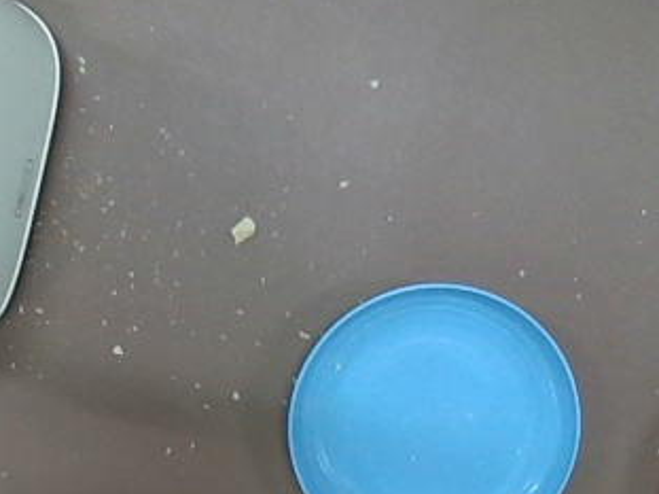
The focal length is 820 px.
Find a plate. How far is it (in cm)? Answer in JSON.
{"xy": [435, 401], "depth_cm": 57.4}
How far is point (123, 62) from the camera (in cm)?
55.1
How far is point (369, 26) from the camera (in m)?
0.545
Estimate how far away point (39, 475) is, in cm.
59.4
